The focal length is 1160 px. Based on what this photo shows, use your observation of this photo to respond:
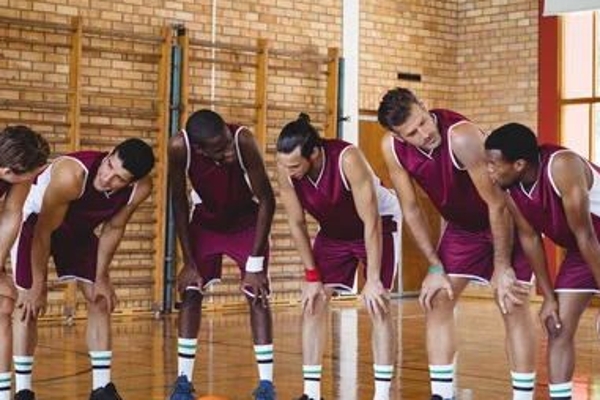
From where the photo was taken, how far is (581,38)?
508 inches

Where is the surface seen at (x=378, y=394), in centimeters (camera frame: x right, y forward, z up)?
(35, 520, -87)

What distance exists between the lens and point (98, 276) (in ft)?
17.5

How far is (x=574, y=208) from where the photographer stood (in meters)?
4.34

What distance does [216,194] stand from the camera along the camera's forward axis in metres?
5.34

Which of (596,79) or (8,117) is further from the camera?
(596,79)

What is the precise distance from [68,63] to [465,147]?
6342 mm

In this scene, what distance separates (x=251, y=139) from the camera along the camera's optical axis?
5.20 metres

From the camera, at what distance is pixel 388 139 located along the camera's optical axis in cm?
500

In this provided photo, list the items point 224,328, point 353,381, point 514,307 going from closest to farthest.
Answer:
point 514,307 → point 353,381 → point 224,328

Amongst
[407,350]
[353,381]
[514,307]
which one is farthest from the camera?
[407,350]

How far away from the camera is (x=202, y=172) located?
5.29 meters

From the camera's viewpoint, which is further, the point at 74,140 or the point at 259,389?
the point at 74,140

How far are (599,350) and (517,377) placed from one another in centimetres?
369

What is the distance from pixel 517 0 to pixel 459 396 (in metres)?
8.07

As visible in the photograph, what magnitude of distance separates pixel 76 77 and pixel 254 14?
235 centimetres

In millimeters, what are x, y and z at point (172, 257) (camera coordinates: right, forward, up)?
(-1199, 10901, -541)

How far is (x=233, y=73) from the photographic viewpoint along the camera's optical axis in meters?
11.7

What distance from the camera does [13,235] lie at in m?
4.63

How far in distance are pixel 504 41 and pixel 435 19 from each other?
34.1 inches

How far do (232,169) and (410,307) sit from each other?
23.4 ft

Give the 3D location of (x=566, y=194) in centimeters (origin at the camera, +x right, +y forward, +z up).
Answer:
(98, 434, 2)

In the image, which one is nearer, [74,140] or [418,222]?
[418,222]
